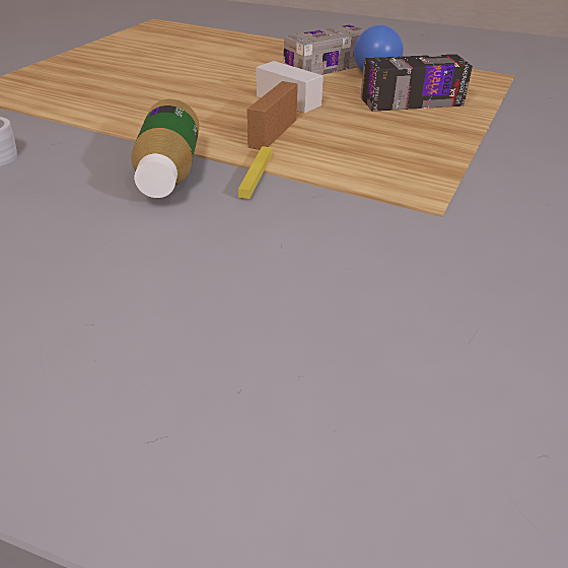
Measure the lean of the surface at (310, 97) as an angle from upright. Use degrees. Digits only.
0
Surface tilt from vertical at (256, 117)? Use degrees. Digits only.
0
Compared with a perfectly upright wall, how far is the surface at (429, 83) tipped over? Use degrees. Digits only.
0
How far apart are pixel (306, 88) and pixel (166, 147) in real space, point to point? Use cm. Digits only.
20
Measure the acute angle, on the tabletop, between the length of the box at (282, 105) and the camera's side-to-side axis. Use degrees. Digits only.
67
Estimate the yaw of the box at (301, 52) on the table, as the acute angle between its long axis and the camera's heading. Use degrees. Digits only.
55
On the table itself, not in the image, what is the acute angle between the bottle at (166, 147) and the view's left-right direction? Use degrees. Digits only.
89
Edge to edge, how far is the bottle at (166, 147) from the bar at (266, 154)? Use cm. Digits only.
4
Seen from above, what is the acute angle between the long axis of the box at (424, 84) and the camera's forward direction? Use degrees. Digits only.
78
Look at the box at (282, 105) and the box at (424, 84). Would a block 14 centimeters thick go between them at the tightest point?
No
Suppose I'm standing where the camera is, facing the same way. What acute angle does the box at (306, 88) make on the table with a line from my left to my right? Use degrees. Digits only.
41
